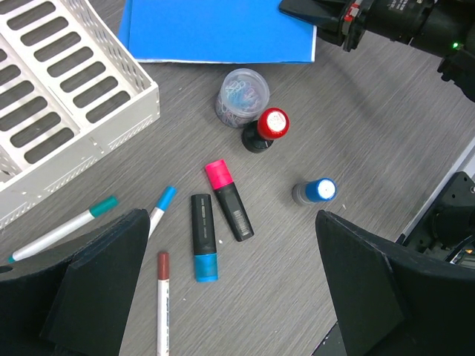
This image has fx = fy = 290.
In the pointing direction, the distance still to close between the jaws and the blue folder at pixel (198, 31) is 29.6 centimeters.
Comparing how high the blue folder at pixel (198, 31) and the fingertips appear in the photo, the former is higher.
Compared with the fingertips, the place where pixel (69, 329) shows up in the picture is lower.
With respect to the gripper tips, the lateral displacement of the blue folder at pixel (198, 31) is 4.4 centimeters to the left.
